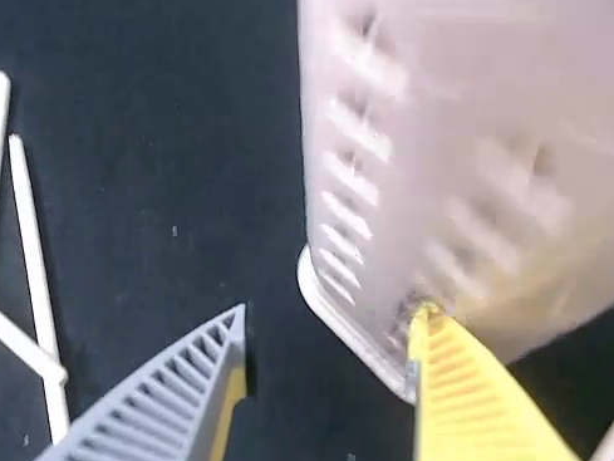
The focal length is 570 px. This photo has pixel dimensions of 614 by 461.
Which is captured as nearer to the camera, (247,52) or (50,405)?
(50,405)

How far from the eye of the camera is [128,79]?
0.24m

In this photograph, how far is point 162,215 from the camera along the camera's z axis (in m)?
0.22

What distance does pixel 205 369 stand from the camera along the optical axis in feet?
0.36

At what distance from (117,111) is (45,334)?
3.77 inches

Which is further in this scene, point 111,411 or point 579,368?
point 579,368

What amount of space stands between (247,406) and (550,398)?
0.10 metres

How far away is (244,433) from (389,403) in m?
0.05

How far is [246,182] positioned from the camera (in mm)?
224

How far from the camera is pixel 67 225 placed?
21.6cm

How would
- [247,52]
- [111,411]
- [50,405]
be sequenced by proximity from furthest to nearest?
[247,52] > [50,405] > [111,411]

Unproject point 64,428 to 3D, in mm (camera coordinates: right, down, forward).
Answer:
(-79, 65, 184)

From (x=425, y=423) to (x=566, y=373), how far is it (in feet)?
0.42

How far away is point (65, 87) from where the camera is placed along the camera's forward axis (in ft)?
0.79

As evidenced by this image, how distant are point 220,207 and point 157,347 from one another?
5.7cm

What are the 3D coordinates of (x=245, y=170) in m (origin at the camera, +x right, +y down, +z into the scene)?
(-0.025, -0.024, 0.226)

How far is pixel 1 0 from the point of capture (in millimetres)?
259

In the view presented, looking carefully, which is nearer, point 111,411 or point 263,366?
point 111,411

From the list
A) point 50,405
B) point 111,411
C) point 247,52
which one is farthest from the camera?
point 247,52

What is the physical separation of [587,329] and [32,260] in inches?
7.99

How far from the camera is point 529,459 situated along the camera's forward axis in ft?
0.28

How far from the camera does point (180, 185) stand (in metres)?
0.22

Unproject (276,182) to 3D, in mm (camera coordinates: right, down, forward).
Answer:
(-12, -19, 225)
